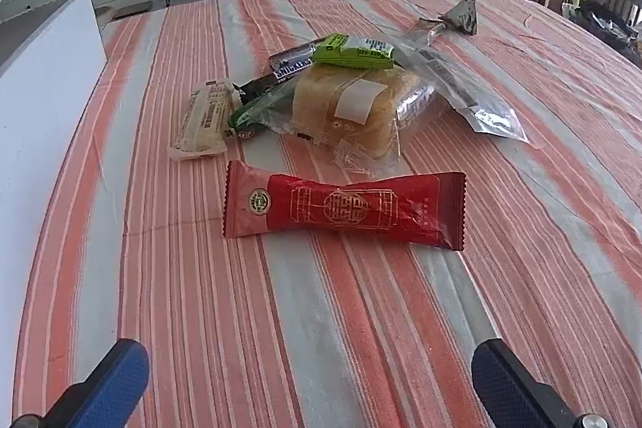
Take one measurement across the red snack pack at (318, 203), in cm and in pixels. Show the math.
True size ≈ 13.3 cm
Endpoints: (225, 198), (463, 211)
Apparent size = √((463 − 225)² + (211 − 198)²) = 238 px
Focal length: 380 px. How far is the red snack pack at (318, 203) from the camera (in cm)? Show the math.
Distance from the camera = focal length × true size / apparent size = 380 × 13.3 / 238 = 21.2 cm
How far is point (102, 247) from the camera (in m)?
0.207
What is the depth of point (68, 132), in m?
0.272
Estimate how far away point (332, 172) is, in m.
0.247
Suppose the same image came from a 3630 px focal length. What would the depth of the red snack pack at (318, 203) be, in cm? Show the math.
Distance from the camera = focal length × true size / apparent size = 3630 × 13.3 / 238 = 202.9 cm
